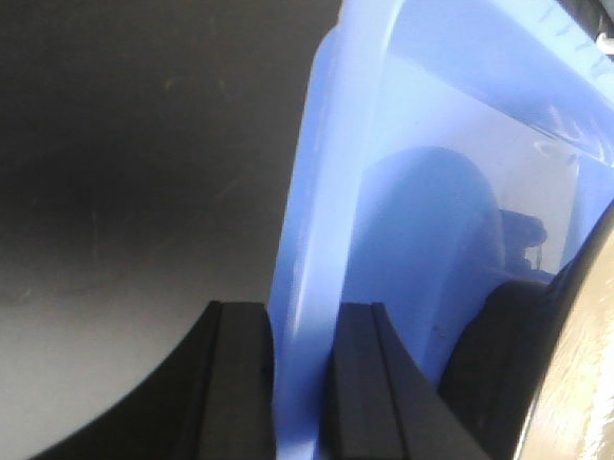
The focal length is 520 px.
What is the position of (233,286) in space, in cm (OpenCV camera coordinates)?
(-5.0, 3.8, 35.4)

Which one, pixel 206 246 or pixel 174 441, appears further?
pixel 206 246

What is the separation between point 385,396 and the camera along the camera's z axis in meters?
0.080

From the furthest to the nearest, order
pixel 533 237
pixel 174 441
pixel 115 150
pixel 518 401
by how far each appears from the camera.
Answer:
pixel 115 150 > pixel 533 237 > pixel 518 401 > pixel 174 441

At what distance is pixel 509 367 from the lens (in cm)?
13.5

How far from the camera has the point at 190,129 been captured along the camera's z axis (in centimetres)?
32.2

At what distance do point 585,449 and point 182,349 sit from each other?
20.9 centimetres

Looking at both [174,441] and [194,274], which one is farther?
[194,274]

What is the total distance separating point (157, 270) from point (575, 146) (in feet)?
0.750

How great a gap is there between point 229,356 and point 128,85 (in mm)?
242

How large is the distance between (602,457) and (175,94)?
0.938 ft

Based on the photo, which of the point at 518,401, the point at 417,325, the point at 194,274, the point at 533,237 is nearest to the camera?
the point at 518,401

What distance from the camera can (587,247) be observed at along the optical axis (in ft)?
0.461

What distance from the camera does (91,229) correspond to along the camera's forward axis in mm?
280

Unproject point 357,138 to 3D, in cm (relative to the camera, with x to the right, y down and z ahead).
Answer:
(1.0, -1.8, 10.1)

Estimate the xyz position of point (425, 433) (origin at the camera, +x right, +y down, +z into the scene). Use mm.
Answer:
(16, 27, 72)

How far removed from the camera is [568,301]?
0.428ft

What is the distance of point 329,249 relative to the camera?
0.101 m

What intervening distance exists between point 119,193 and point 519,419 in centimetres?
23.6

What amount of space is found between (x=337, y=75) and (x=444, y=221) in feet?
0.302

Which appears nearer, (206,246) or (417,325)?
(417,325)

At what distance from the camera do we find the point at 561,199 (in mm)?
221

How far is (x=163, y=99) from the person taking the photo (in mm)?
306
